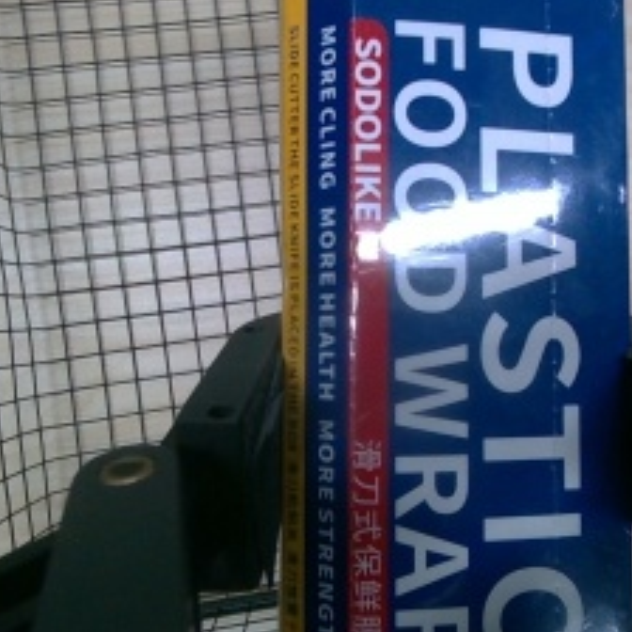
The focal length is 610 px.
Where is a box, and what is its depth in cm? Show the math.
Location: (458, 534)
Edge pixels: (286, 318), (627, 318)
Span in pixels = 627 − 286 = 341 px
True span ≈ 5.0 cm
Distance from the camera = focal length × true span ÷ span in pixels = 610 × 5.0 ÷ 341 = 8.9 cm
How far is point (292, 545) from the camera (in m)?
0.084
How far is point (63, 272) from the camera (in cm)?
24.5
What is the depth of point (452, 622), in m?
0.082
